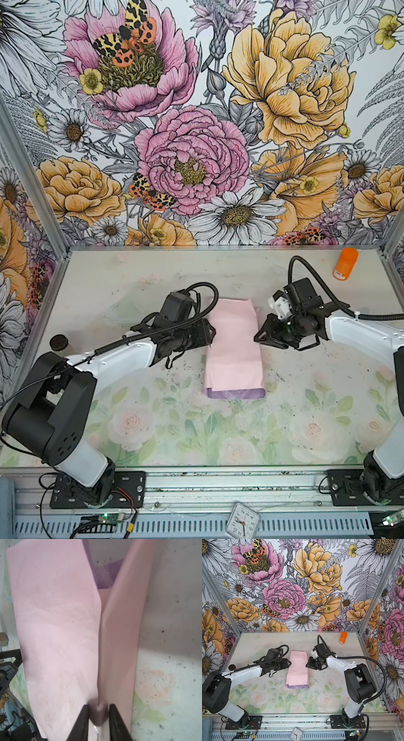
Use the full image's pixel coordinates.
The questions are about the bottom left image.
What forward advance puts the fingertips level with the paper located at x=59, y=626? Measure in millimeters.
27 millimeters
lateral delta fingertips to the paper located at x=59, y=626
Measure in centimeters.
3.1 centimeters to the left
